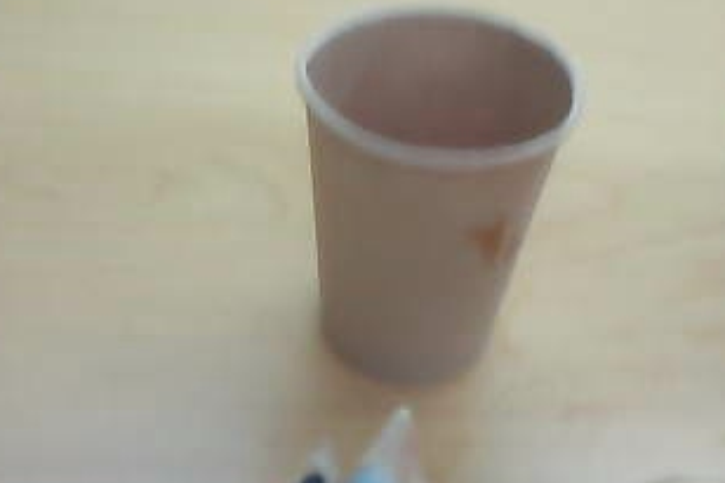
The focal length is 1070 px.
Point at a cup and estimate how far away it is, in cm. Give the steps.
Location: (443, 111)
Edge pixels: (429, 7), (464, 368)
Size in pixels = sqrt((464 - 429)^2 + (368 - 7)^2) = 363 px
Physical size ≈ 10.6 cm
Distance from the camera = focal length * physical size / size in pixels = 1070 * 10.6 / 363 = 31.2 cm
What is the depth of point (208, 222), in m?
0.359
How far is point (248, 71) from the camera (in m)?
0.438
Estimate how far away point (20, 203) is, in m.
0.356
